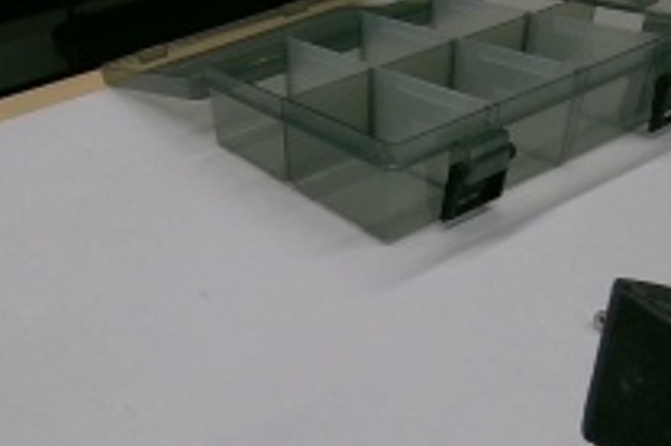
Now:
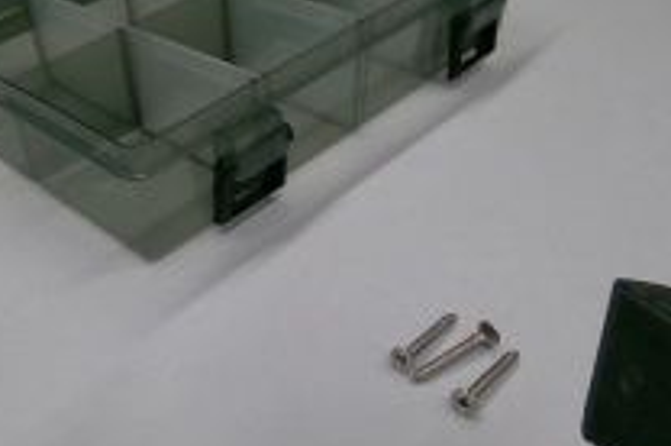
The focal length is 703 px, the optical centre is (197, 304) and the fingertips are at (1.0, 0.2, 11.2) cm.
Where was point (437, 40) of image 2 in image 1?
[641, 96]
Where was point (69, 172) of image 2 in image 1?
[321, 175]
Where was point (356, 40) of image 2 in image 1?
[572, 86]
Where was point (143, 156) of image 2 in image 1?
[401, 152]
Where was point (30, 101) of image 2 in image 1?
[305, 113]
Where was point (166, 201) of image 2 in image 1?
[403, 199]
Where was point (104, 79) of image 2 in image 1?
[350, 107]
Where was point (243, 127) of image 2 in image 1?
[477, 141]
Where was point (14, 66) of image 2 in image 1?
[281, 92]
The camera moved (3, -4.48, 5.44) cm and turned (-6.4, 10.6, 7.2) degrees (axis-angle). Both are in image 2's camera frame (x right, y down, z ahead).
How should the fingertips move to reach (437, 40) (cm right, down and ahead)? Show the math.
Match in image 1: (641, 96)
Lens distortion: small
With the camera's turn undone = (641, 96) rotated by (6.4, -10.6, -7.2) degrees = (459, -14)
Disparity in y = -14 − 40 = -54 px
Pixels from centre = -14 − 304 = -318 px
Depth = (focal length × move down − pixels from centre × move ahead) / disparity = (703 × (-4.48) − (-318) × 5.44) / (-54) = (-3149.44 − (-1729.92)) / (-54) = -1419.52 / (-54) = 26.3 cm
Right of the camera = (x − centre x) × depth / focal length = (437 − 197) × 26.3 / 703 = 9.0 cm
Down from the camera = (y − centre y) × depth / focal length = (40 − 304) × 26.3 / 703 = -9.9 cm
Offset = (right, down, depth) − fingertips = (9.0, -9.9, 26.3) − (1.0, 0.2, 11.2) = (8.0, -10.1, 15.1) cm
Between the fingers? no
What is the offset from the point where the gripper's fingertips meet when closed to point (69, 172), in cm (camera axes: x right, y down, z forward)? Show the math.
Match in image 1: (321, 175)
Lens distortion: small
With the camera's turn undone = (321, 175) rotated by (6.4, -10.6, -7.2) degrees = (169, 87)
Disparity in x = 169 − 69 = 100 px
Pixels from centre = 169 − 197 = -28 px
Depth = (focal length × move right − pixels from centre × move ahead) / disparity = (703 × 3 − (-28) × 5.44) / 100 = (2109 − (-152.32)) / 100 = 2261.32 / 100 = 22.6 cm
Right of the camera = (x − centre x) × depth / focal length = (69 − 197) × 22.6 / 703 = -4.1 cm
Down from the camera = (y − centre y) × depth / focal length = (172 − 304) × 22.6 / 703 = -4.2 cm
Offset = (right, down, depth) − fingertips = (-4.1, -4.2, 22.6) − (1.0, 0.2, 11.2) = (-5.1, -4.4, 11.4) cm
Between the fingers? no
